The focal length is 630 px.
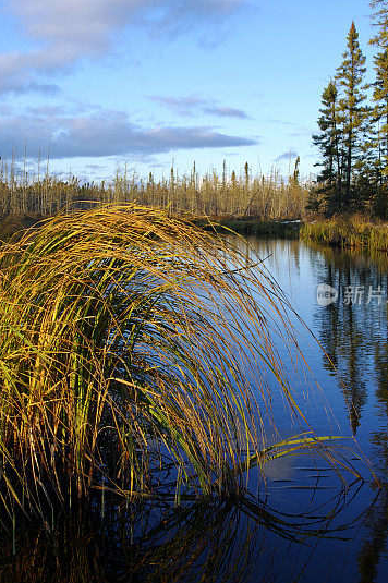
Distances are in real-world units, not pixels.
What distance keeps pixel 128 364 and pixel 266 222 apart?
41.0m

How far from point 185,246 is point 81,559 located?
5.36 feet

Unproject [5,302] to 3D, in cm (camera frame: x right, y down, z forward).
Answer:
(-98, 6, 331)

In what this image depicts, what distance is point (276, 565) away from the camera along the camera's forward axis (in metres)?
2.92

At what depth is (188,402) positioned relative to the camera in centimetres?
349

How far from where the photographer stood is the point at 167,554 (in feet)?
9.94

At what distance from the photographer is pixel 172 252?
3474 millimetres

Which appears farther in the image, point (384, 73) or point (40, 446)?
point (384, 73)

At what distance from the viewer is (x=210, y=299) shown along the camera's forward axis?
3.51 m

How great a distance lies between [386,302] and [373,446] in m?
7.22

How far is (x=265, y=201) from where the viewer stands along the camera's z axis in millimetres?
60967

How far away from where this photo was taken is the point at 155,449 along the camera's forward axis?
409 cm

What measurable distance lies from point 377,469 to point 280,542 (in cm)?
110

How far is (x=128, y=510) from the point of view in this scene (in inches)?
137

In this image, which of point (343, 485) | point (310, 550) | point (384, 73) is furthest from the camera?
point (384, 73)

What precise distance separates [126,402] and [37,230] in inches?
45.4

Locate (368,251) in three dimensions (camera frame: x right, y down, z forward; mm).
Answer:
(6705, -1546, 24154)

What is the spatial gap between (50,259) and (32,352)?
0.51 m

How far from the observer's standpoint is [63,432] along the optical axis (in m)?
3.34

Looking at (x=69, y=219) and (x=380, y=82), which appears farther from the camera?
(x=380, y=82)

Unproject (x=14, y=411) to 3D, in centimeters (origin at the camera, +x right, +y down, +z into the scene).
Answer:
(-97, 65, 342)

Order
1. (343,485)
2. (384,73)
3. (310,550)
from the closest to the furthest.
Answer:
(310,550)
(343,485)
(384,73)

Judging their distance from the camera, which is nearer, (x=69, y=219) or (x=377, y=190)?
(x=69, y=219)
